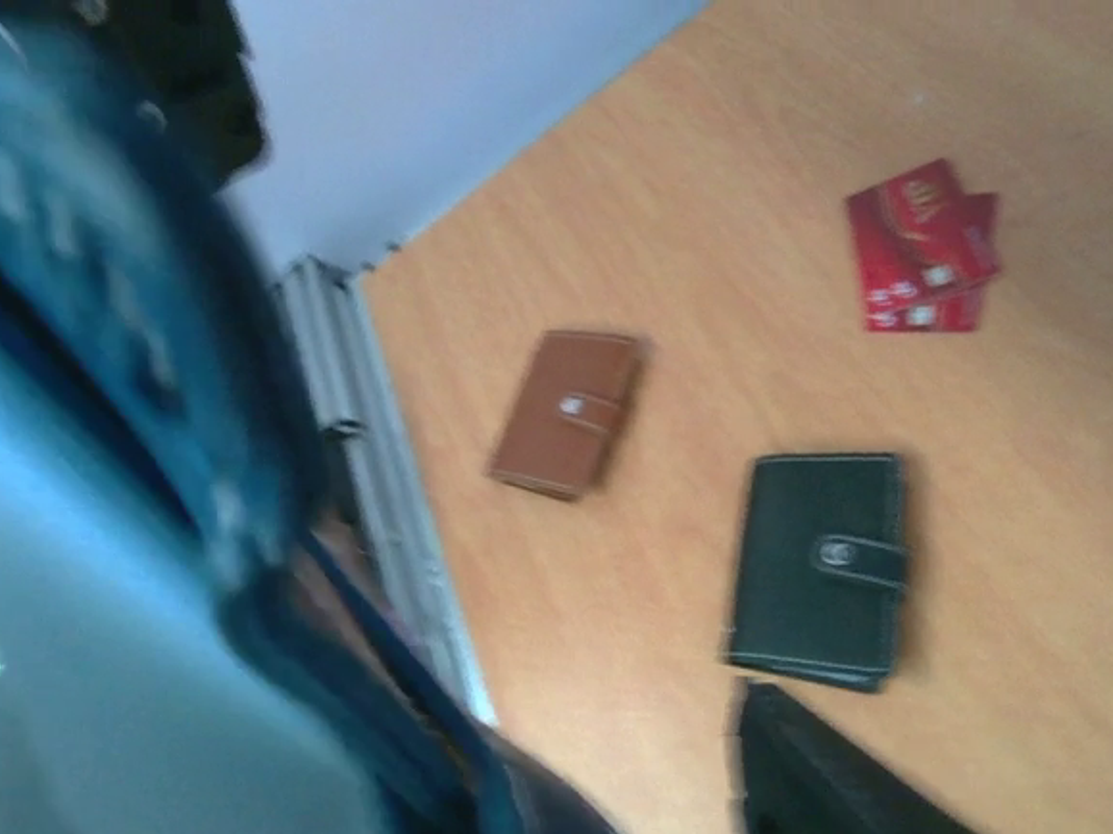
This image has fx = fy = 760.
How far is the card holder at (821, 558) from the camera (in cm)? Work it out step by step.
True span ≈ 10.8 cm
Edge pixels: (805, 677), (842, 453)
Span in pixels = √((842 − 805)² + (677 − 453)²) = 227 px
Depth = focal length × true span / span in pixels = 760 × 10.8 / 227 = 36.2 cm
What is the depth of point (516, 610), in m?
0.450
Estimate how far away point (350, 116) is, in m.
0.621
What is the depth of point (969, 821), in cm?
30.1
